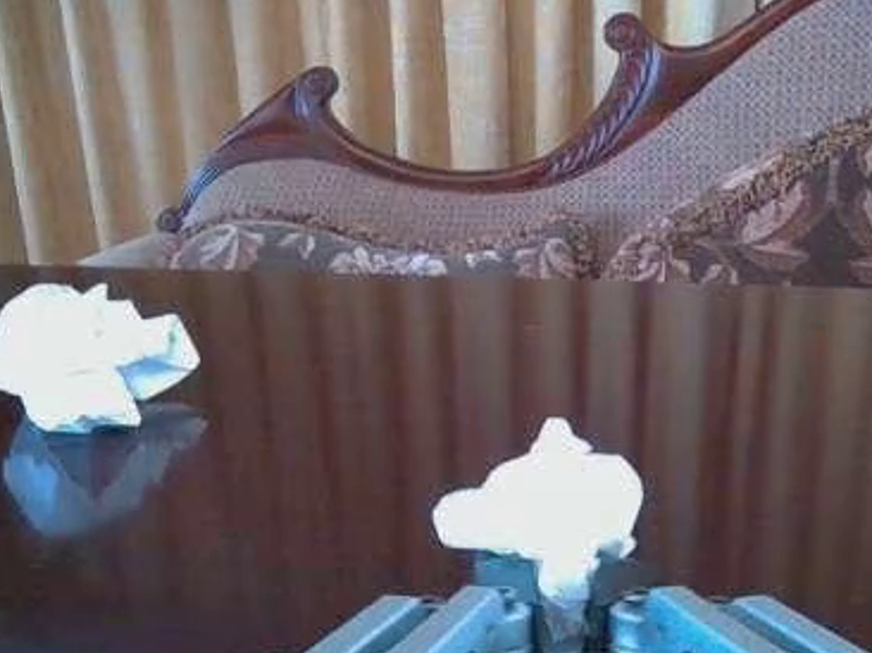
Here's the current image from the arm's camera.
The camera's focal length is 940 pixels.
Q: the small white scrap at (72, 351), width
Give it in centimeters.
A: Roughly 5 cm.
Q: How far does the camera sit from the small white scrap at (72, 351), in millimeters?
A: Depth: 323 mm.
